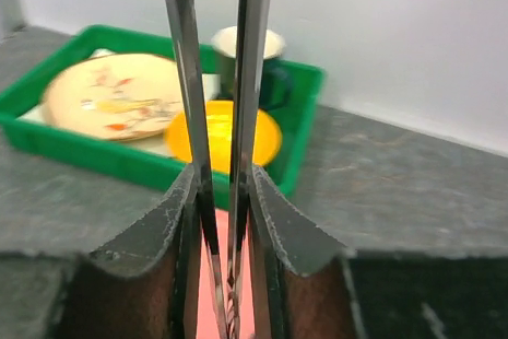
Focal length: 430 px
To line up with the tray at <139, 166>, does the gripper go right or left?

left

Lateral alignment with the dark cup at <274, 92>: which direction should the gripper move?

right

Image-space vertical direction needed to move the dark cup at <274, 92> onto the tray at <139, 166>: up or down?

down

